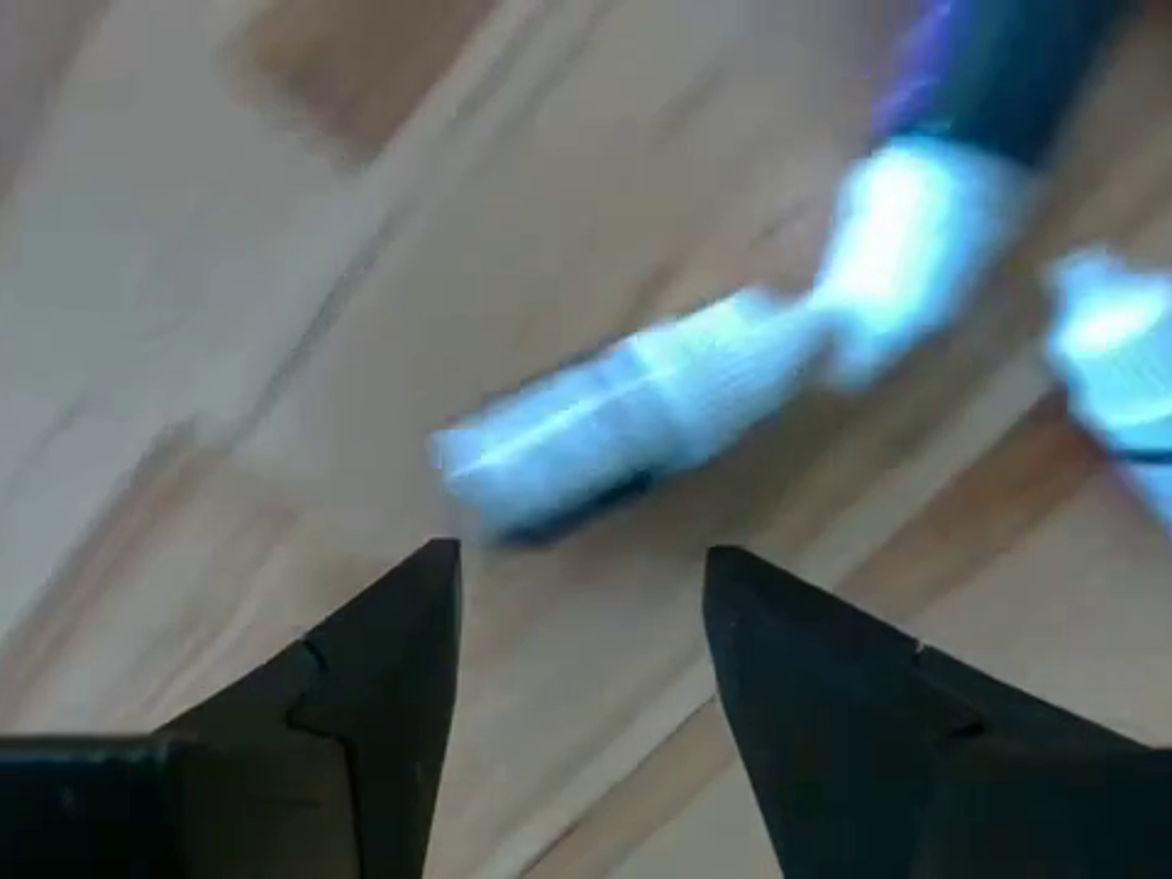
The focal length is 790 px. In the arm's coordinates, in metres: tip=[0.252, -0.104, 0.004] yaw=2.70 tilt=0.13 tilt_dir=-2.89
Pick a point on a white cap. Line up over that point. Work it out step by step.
White cap: at (1158, 362)
Where the gripper would land: (592, 570)
Offset right in the picture: about 0.065 m
Offset up in the picture: about 0.032 m
Picture right, in the arm's axes = (cos(yaw), sin(yaw)) = (cos(2.70), sin(2.70)) = (-0.904, 0.427)
Picture up, in the arm's axes = (-sin(yaw), cos(yaw)) = (-0.427, -0.904)
Move = offset right * picture right + offset up * picture up = 0.065 * (-0.904, 0.427) + 0.032 * (-0.427, -0.904) = (-0.072, -0.001) m
New position = tip + move = (0.252, -0.104) + (-0.072, -0.001) = (0.180, -0.105) m
Length of the move = sqrt((-0.072)^2 + (-0.001)^2) = 0.072 m
Lined up already (within 0.02 m)? 0.072 >= 0.02, so no
